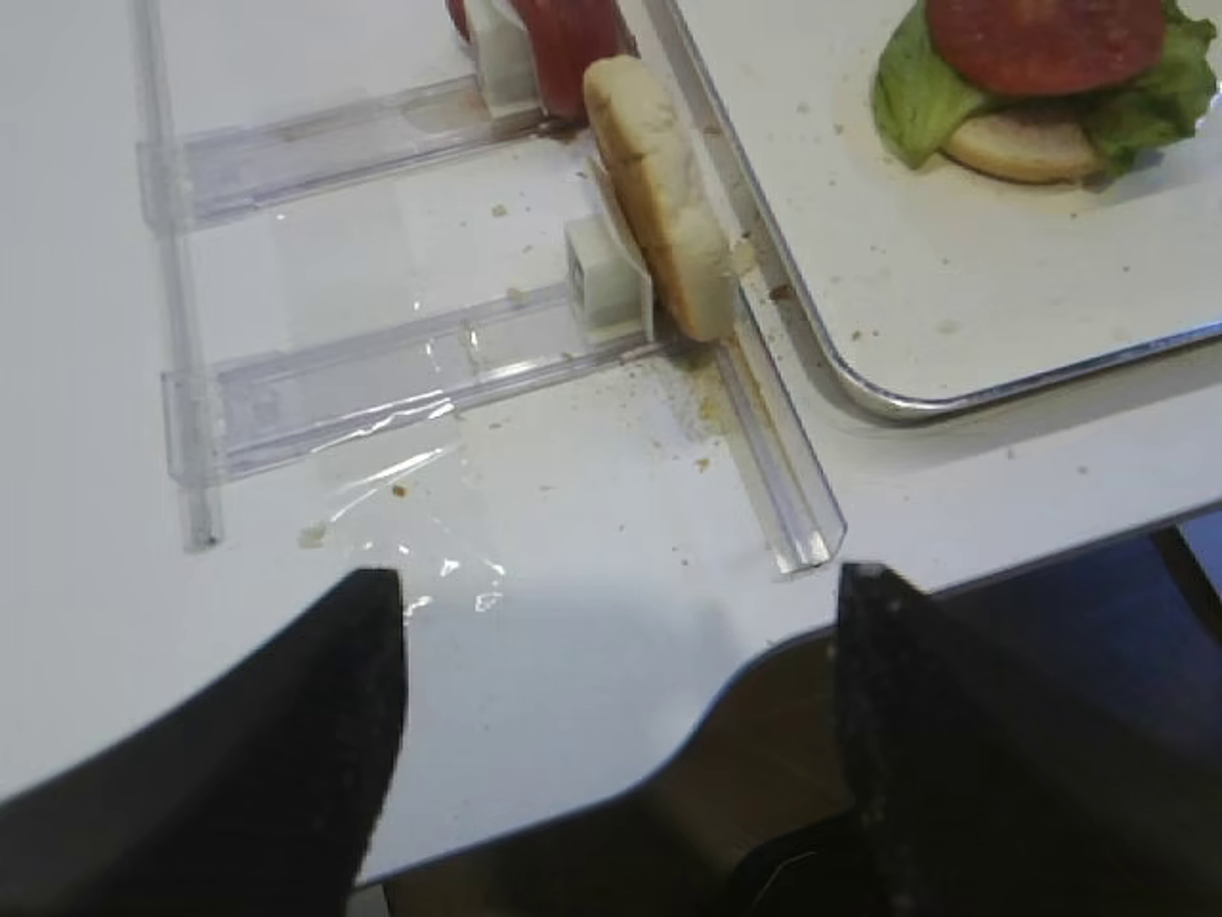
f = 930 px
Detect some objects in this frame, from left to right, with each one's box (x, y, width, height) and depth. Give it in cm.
1. white plastic block: [466, 0, 76, 118], 31.6 cm
2. red tomato slice: [514, 0, 118, 120], 30.8 cm
3. white plastic block: [565, 216, 77, 116], 27.5 cm
4. bread bun: [584, 55, 153, 287], 23.1 cm
5. white metal tray: [668, 0, 554, 416], 31.0 cm
6. green lettuce leaf: [873, 0, 124, 168], 32.6 cm
7. red tomato slice: [928, 0, 237, 96], 31.6 cm
8. bread bun: [943, 105, 161, 78], 31.9 cm
9. green lettuce leaf: [1083, 0, 135, 176], 30.7 cm

